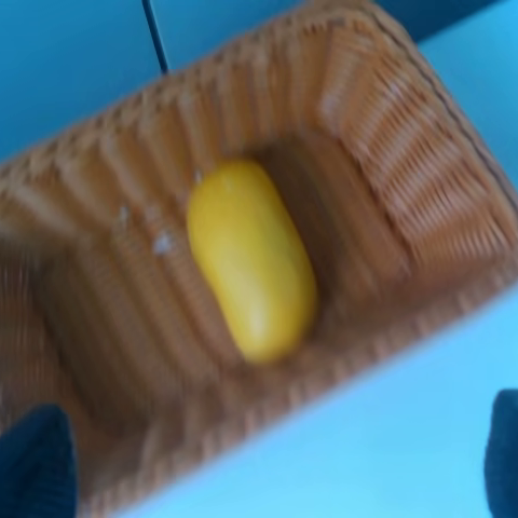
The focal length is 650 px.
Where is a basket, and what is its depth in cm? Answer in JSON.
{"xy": [418, 183], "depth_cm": 39.3}
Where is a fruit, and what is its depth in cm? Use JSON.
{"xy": [250, 259], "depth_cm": 38.3}
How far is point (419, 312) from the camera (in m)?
0.336
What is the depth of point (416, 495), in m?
0.396
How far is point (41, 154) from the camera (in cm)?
34.7
